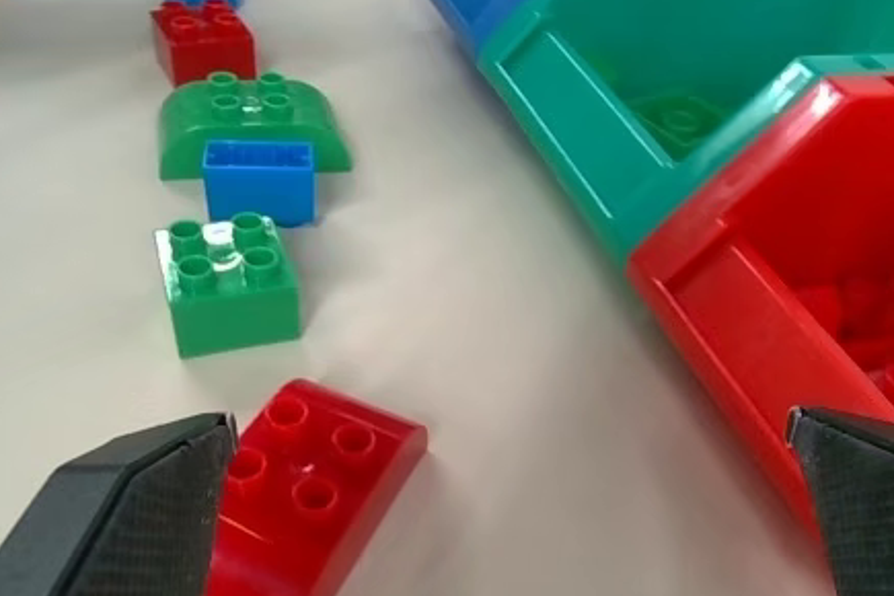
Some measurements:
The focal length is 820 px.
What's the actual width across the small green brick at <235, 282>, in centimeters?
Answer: Approx. 3.2 centimeters
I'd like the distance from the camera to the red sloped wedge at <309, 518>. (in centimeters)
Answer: Approx. 15.9 centimeters
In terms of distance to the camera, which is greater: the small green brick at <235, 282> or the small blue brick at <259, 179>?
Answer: The small blue brick
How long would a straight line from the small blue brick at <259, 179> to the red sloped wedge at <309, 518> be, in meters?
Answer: Approx. 0.124 meters
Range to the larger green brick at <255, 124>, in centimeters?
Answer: Approx. 26.5 centimeters
